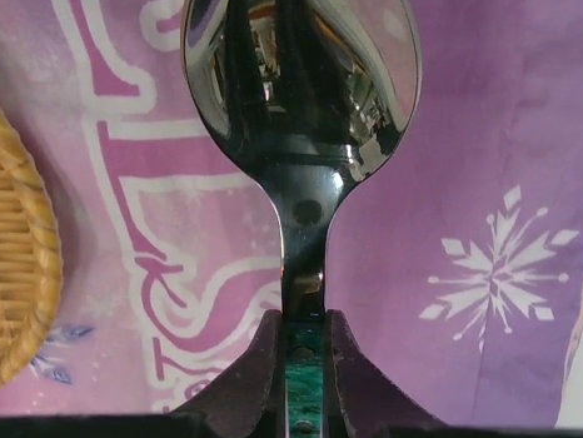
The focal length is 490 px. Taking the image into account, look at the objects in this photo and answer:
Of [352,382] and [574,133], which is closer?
[352,382]

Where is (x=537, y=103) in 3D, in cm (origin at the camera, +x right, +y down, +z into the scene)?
(8.7, -4.1, 17.1)

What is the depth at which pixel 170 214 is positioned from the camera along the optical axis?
0.584 feet

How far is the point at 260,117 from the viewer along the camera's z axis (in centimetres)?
11.9

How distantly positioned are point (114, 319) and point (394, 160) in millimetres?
130

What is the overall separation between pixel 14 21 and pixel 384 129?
0.372 ft

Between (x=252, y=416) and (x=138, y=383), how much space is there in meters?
0.166

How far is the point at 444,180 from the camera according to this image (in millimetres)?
179

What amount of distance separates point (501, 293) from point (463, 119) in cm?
8.1

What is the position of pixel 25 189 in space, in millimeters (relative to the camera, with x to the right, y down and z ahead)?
(-85, -9, 161)

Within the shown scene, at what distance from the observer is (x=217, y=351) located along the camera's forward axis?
0.213 m

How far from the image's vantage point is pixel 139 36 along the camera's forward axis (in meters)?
0.154

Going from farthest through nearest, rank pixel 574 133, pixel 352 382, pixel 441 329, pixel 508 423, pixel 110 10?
pixel 508 423, pixel 441 329, pixel 574 133, pixel 110 10, pixel 352 382

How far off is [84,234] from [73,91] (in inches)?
2.02

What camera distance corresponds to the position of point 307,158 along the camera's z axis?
4.79 inches

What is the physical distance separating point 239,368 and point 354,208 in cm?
9.6

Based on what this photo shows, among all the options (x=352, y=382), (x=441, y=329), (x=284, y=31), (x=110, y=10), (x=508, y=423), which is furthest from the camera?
(x=508, y=423)

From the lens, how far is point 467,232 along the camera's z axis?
0.189 meters

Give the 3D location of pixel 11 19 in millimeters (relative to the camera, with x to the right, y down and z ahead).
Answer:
(-81, -58, 151)

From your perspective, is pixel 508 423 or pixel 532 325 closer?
pixel 532 325

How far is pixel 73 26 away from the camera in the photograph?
152mm

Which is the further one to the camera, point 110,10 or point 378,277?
point 378,277

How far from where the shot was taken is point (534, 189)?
185mm
